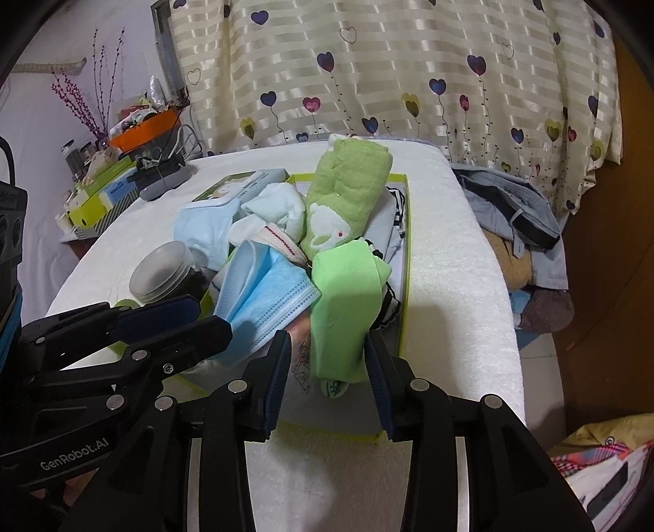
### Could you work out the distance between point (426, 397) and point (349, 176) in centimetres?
The distance is about 15.1 cm.

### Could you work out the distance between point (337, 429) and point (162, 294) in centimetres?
The distance is about 16.6 cm.

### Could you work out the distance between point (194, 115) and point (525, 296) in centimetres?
The distance is about 103.5 cm.

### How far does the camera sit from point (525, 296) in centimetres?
It's roughly 48.4 cm from the lens.

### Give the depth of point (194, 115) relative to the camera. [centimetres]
About 55.8 cm from the camera.

